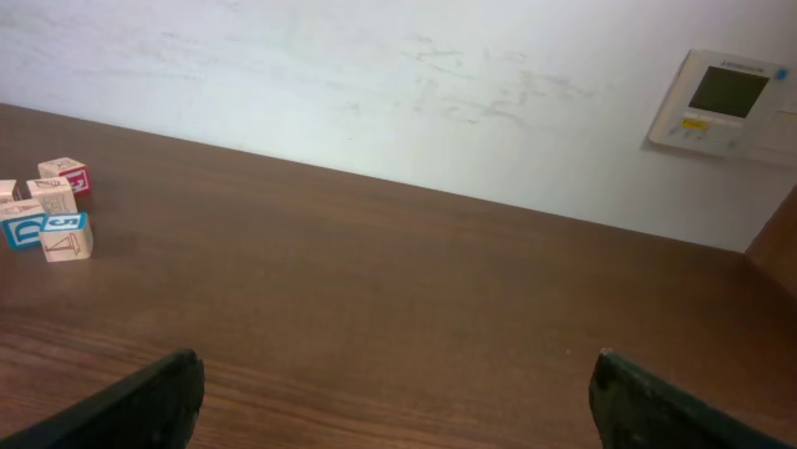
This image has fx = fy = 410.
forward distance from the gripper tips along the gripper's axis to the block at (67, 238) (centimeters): 23.1
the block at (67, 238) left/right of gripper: left
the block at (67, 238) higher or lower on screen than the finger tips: higher
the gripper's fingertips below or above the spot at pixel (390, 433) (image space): above
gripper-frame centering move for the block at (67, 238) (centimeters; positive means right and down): (-28.1, 8.3)
